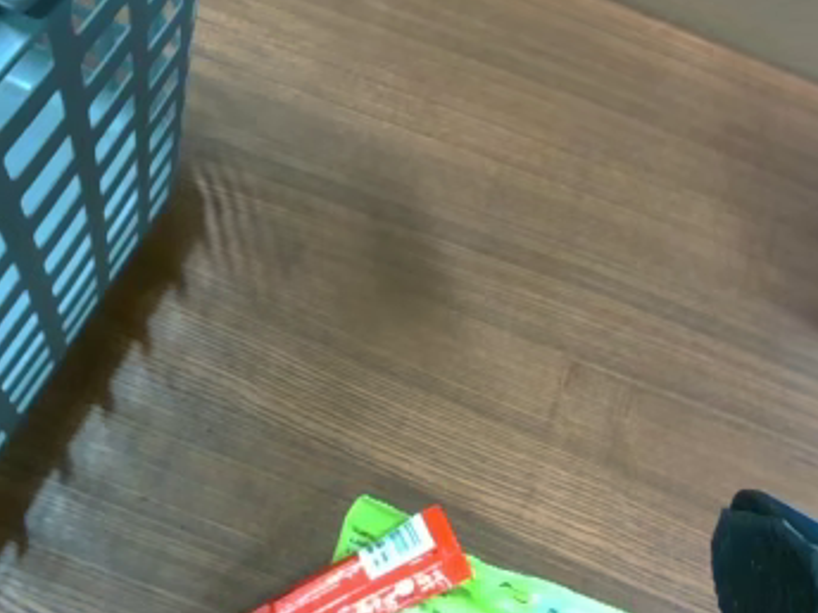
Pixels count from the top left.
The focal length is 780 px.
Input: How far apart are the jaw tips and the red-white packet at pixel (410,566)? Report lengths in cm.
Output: 26.3 cm from the fingertips.
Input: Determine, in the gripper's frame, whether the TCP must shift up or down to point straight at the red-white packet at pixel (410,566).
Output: You'd move down.
